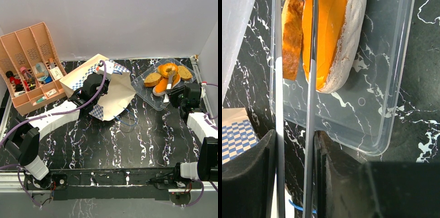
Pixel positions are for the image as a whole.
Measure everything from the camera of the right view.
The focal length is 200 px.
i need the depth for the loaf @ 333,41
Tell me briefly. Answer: 8.4 in from the camera.
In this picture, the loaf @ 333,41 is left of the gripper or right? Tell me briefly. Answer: Right!
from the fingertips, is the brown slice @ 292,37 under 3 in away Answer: no
